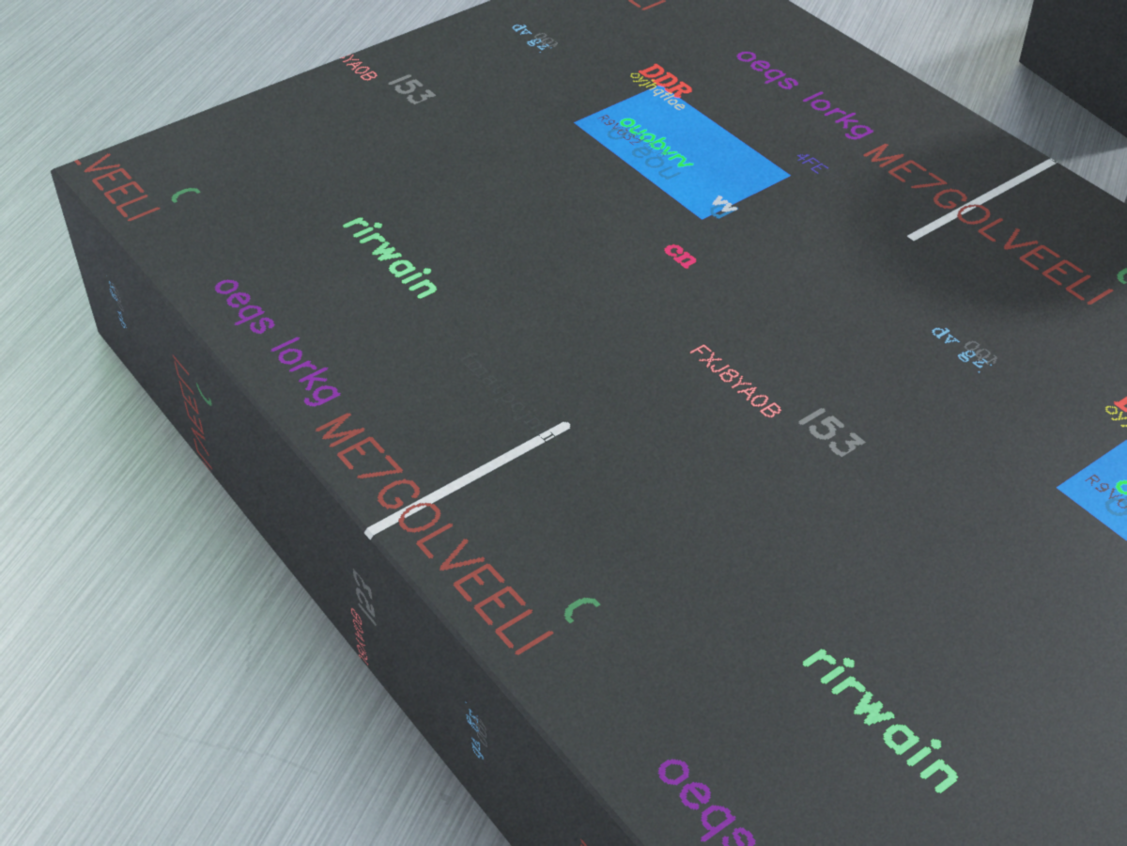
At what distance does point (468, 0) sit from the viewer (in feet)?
1.725

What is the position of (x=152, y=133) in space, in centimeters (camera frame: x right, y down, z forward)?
(-10.2, -7.2, 37.7)

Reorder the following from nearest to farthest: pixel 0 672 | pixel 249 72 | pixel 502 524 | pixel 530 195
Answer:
pixel 502 524 → pixel 0 672 → pixel 530 195 → pixel 249 72

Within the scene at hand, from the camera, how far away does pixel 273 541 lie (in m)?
0.349

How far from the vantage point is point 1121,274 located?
33.8 centimetres

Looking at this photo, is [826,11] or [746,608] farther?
[826,11]

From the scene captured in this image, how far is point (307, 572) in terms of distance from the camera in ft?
1.103

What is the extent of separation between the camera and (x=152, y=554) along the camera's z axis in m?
0.353

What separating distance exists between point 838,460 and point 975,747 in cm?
6.7

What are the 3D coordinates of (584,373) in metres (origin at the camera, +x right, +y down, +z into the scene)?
(0.004, -0.010, 0.317)

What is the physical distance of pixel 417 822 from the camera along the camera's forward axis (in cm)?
30.4

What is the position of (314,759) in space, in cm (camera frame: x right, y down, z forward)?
(-5.2, 7.0, 31.5)

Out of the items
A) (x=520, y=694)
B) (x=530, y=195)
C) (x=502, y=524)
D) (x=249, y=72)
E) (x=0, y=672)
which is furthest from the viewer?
(x=249, y=72)

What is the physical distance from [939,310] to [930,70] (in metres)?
0.190

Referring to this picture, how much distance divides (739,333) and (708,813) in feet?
0.379

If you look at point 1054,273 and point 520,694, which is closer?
point 520,694

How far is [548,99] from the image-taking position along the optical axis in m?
0.387

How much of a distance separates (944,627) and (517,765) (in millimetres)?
80

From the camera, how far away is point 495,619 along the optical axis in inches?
10.72

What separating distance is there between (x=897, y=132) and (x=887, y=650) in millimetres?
159

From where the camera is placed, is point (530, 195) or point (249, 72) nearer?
point (530, 195)

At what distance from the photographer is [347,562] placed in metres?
0.306

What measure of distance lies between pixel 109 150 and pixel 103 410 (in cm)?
6.5
